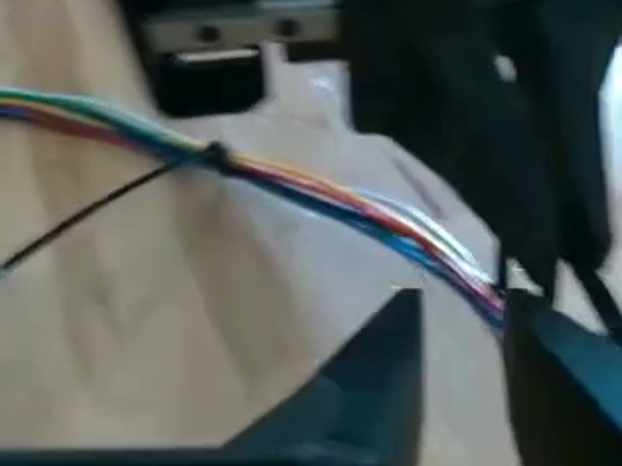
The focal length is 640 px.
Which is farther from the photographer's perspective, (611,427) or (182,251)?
(182,251)

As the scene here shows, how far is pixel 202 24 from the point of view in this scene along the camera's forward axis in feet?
0.54

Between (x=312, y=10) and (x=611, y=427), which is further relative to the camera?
(x=312, y=10)

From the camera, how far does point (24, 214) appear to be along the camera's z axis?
0.855 feet

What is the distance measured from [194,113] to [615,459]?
15.5 cm

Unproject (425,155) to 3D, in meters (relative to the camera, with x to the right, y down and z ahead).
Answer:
(0.030, -0.020, 0.163)

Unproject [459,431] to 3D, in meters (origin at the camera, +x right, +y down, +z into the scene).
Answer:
(0.047, 0.063, 0.201)

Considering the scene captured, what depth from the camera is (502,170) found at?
126mm

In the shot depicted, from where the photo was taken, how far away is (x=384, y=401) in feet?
0.22

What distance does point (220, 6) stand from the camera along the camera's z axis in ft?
0.54

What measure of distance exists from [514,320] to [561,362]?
0.02 meters

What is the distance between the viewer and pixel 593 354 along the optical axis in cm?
7.5

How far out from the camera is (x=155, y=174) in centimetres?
28.4

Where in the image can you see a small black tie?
(214, 153)

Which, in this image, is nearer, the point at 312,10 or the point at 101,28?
the point at 312,10

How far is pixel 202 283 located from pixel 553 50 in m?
0.15

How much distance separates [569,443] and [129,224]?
21.6 centimetres

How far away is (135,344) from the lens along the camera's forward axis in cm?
22.0
